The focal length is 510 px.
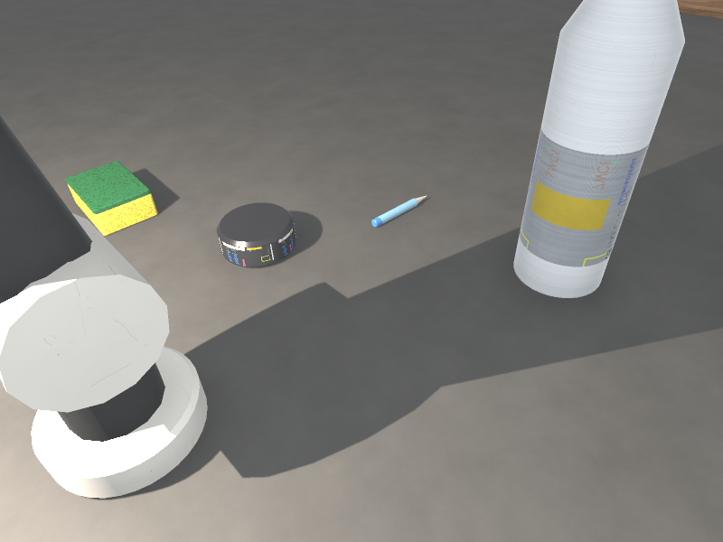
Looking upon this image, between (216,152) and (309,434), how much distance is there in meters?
0.520

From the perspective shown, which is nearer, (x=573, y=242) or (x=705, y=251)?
(x=573, y=242)

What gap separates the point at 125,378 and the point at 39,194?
0.401 ft

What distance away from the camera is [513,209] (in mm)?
631

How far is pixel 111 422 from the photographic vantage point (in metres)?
0.350

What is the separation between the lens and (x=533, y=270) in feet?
1.660

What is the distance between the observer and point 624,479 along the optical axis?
36.2 centimetres

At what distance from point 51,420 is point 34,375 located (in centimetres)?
12.1

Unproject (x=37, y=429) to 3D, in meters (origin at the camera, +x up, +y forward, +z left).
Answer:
(-0.114, 0.369, 0.233)

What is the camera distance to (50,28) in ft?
4.526

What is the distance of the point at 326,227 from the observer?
2.016ft

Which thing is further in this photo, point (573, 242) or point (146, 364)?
point (573, 242)

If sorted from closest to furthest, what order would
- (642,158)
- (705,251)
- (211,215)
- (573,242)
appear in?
(642,158) → (573,242) → (705,251) → (211,215)

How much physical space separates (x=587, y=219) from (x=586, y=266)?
0.054m

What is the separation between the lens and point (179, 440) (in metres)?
0.370

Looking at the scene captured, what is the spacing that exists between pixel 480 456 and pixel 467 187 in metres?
0.389

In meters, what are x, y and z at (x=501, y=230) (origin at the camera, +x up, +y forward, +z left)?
(0.047, 0.597, -0.163)

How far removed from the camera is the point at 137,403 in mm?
357

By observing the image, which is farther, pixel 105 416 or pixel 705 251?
pixel 705 251

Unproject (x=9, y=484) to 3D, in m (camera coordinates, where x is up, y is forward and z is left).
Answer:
(-0.156, 0.374, 0.257)

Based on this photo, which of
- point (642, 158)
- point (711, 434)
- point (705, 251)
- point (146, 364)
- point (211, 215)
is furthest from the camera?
point (211, 215)

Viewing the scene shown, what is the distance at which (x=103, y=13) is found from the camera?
1.495 meters

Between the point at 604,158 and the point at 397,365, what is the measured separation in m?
0.240
